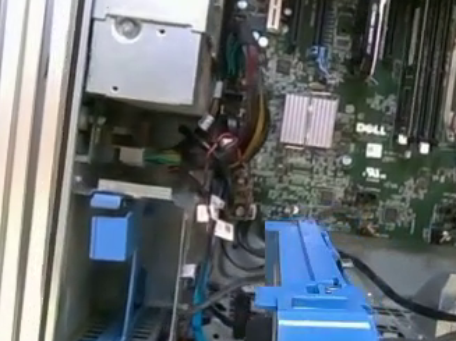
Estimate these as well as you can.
(1) Distance of the square silver chip from the lens (centimetres)? Just the number.
Solution: 47.1
(2) how wide would u say the square silver chip is
[centimetres] Just the number.
Solution: 4.4
(3) What depth does the camera see the green circuit board at (centimetres)? Just the number.
Solution: 48.3
